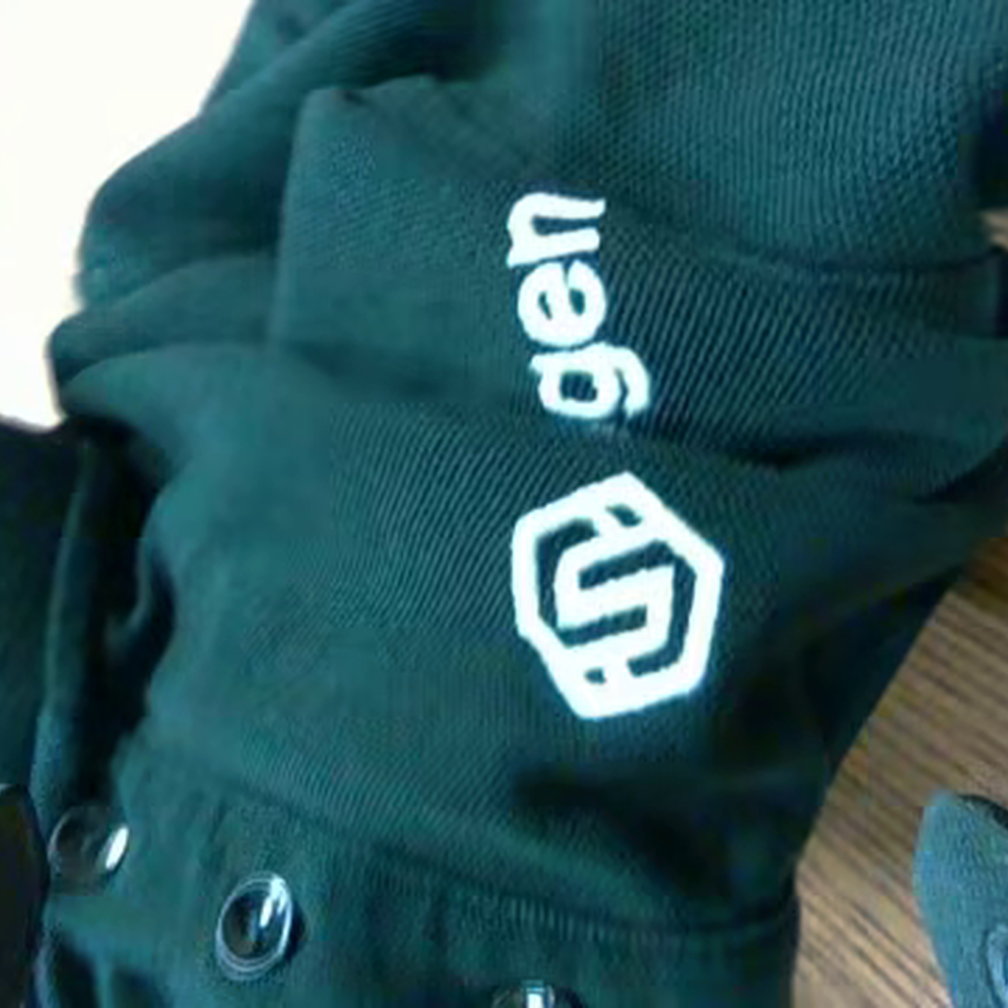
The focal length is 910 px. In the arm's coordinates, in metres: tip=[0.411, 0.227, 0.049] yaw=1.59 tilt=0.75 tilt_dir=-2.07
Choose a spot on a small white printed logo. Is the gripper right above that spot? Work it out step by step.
Small white printed logo: pixel (600, 586)
Spot straight below the gripper: (517, 825)
Gap right in the image ≈ 0.010 m
Gap up in the image ≈ 0.027 m
Image right, in the arm's axes = (cos(yaw), sin(yaw)) = (cos(1.59), sin(1.59)) = (-0.019, 1.000)
Image up, in the arm's axes = (-sin(yaw), cos(yaw)) = (-1.000, -0.019)
Move = gap right × image right + gap up × image up = 0.010 × (-0.019, 1.000) + 0.027 × (-1.000, -0.019) = (-0.027, 0.009) m
New position = tip + move = (0.411, 0.227) + (-0.027, 0.009) = (0.384, 0.236) m
Distance to move = √((-0.027)² + 0.009²) = 0.028 m
Lined up (within 0.02 m)? 0.028 ≥ 0.02, so no
